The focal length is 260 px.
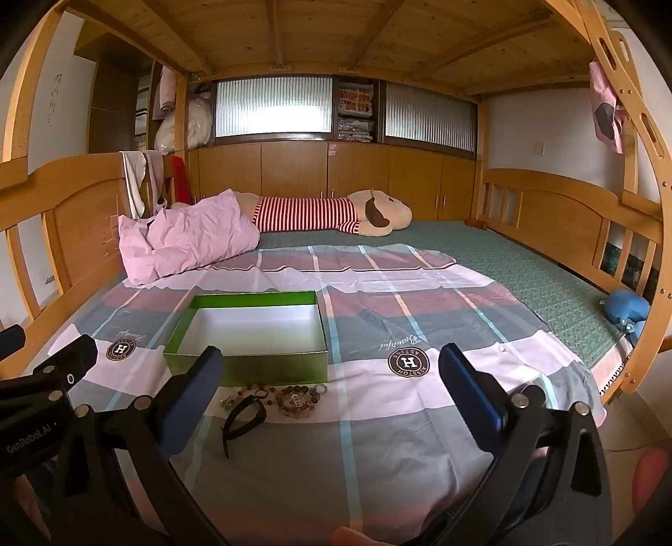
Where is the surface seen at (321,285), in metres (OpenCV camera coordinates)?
(-0.030, 0.033, 0.711)

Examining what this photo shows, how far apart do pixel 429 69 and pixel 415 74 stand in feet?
0.53

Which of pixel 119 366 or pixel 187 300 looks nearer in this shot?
pixel 119 366

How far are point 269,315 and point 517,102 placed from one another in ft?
5.77

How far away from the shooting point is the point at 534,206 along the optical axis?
1070 millimetres

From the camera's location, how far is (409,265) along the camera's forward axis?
88.2 cm

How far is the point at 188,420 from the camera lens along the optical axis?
7.2cm

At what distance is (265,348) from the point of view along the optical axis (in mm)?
478

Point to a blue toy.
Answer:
[628,308]

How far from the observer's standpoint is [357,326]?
554mm

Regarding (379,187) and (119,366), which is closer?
(119,366)

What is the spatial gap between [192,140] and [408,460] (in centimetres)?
163.8

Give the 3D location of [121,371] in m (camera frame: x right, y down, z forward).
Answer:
(-0.416, 0.192, 0.354)

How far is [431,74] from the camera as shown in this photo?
3.669 ft

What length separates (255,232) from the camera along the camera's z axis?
0.96 metres

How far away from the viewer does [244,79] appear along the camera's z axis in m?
1.15

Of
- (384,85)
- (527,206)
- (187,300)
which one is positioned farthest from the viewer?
(384,85)

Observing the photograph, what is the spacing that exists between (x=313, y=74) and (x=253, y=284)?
1.31 metres
